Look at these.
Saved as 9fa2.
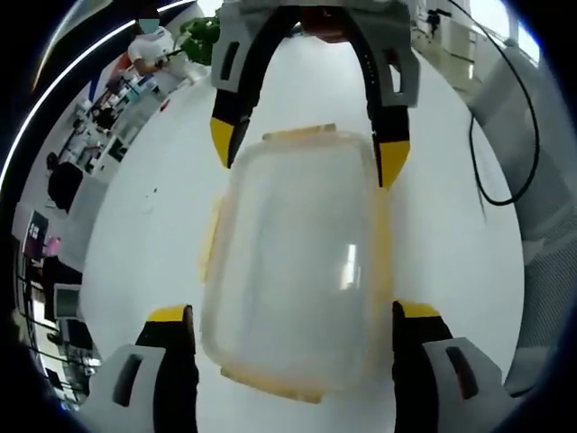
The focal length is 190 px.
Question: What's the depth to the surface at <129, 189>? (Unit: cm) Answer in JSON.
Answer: {"answer_cm": 39.1}

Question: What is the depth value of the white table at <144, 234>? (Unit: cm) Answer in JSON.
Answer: {"answer_cm": 27.3}

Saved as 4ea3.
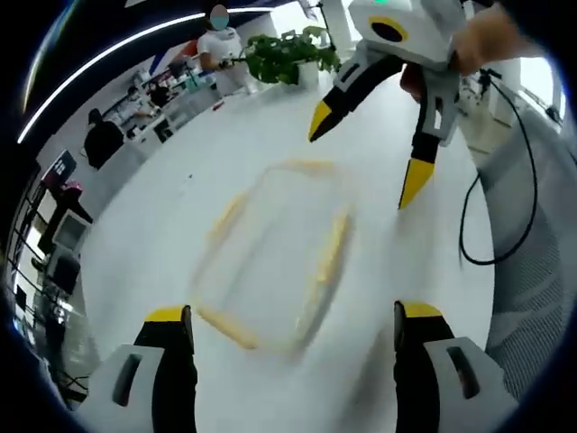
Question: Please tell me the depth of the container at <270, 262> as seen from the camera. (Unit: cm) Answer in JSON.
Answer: {"answer_cm": 22.0}

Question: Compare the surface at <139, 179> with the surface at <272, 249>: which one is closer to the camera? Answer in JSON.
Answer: {"answer": "surface at <272, 249>"}

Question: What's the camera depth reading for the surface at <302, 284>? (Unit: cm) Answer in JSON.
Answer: {"answer_cm": 19.4}

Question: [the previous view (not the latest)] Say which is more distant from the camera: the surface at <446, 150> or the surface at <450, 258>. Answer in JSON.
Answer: {"answer": "surface at <446, 150>"}

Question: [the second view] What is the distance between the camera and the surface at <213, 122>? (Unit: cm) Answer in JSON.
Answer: {"answer_cm": 66.2}

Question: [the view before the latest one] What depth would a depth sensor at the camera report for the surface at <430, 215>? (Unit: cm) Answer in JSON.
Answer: {"answer_cm": 15.0}

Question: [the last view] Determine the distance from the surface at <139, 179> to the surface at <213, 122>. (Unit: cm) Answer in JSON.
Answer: {"answer_cm": 38.3}

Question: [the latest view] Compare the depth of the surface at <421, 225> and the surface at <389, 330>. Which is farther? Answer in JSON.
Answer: {"answer": "surface at <421, 225>"}

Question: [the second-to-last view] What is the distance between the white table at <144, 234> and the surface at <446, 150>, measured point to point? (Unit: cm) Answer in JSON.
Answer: {"answer_cm": 48.5}

